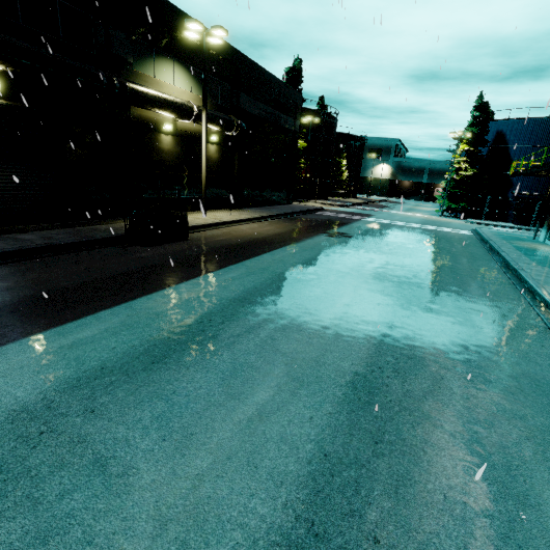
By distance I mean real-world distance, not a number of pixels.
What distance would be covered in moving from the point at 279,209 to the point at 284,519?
29240 mm

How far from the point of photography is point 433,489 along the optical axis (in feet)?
11.5

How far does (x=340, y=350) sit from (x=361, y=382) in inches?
43.2

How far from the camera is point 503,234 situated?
2776 cm

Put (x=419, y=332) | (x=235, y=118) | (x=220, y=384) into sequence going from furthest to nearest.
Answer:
(x=235, y=118) > (x=419, y=332) > (x=220, y=384)

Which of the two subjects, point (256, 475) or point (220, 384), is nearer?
point (256, 475)

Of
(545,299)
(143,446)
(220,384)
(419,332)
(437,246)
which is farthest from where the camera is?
(437,246)

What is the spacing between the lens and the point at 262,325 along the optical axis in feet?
24.2

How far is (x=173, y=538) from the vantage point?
292 centimetres

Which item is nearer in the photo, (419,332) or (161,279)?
(419,332)

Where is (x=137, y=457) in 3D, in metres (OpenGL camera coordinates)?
(-1.55, -2.08, -3.77)

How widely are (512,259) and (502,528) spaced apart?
54.1 ft

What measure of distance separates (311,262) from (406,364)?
774 centimetres

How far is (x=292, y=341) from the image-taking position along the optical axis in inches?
263

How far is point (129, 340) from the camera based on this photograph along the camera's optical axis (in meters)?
6.33

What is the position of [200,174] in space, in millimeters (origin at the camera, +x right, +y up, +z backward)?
(-5052, 6869, -23917)

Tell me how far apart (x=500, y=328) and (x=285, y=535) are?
7.79 meters

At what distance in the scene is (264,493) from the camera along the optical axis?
338 cm

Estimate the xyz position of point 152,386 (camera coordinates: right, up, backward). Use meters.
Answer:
(-1.83, -1.69, -5.03)

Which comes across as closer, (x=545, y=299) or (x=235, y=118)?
(x=545, y=299)

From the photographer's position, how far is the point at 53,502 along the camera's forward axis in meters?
3.22

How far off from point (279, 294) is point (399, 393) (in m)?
4.83

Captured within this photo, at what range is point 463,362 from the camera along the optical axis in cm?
630
